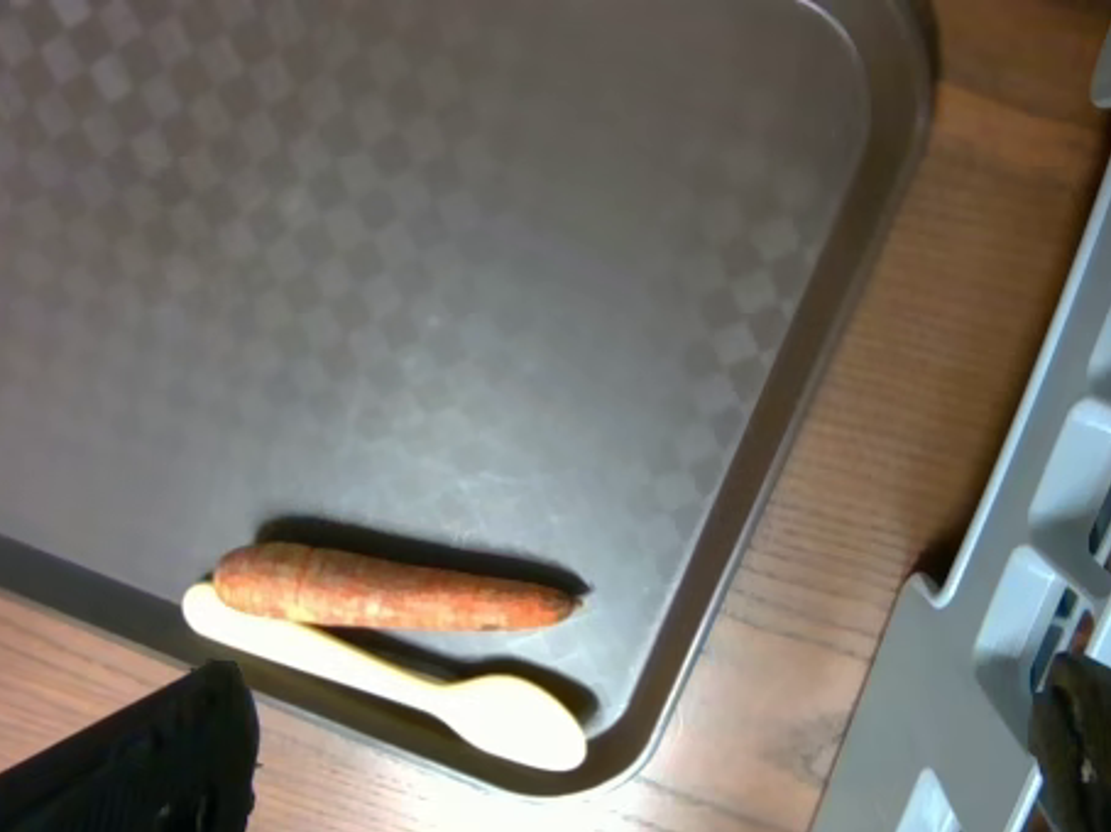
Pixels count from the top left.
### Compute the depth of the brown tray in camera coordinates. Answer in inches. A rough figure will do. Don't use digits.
ten inches

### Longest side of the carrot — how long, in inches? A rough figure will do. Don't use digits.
five inches

